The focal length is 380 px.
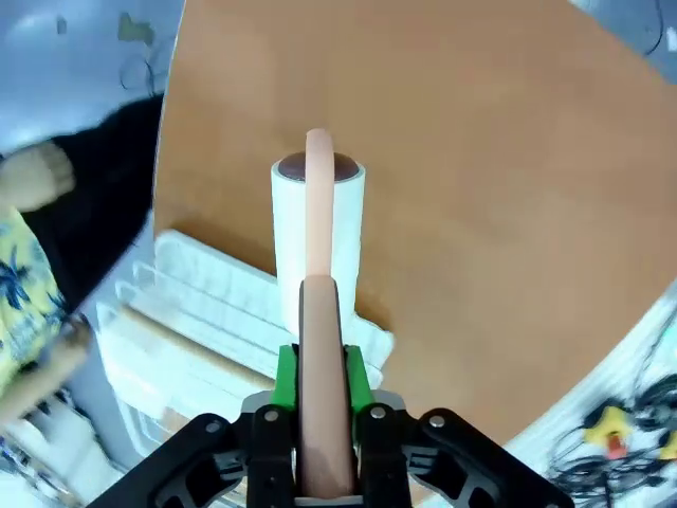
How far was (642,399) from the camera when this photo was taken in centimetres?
52.1

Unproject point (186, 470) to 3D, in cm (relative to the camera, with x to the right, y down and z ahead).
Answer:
(-4.6, 6.3, 9.7)

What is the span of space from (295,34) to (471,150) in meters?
0.185

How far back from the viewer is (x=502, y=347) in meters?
0.443

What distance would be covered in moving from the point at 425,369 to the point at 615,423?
0.425 metres

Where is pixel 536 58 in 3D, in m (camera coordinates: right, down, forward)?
(0.162, -0.166, 0.254)

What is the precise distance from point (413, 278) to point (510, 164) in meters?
0.160

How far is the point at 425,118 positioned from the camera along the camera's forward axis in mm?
310

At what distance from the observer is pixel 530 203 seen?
32.8 centimetres

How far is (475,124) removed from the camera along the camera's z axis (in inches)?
11.86

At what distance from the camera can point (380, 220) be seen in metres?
0.375

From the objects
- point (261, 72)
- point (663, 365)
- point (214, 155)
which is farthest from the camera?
point (663, 365)

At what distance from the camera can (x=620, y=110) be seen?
253 millimetres

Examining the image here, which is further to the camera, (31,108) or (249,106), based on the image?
(31,108)

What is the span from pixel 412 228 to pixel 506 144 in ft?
0.405

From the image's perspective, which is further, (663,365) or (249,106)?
(663,365)

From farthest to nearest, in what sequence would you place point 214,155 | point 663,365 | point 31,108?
point 31,108
point 663,365
point 214,155

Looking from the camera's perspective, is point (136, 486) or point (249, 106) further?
point (249, 106)

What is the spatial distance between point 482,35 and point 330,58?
13.0cm

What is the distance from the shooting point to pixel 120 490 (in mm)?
84

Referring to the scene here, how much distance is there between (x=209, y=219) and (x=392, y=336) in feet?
0.810

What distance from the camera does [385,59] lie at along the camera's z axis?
28.9cm

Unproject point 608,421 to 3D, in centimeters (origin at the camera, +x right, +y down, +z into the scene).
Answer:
(50.3, 29.9, 54.4)
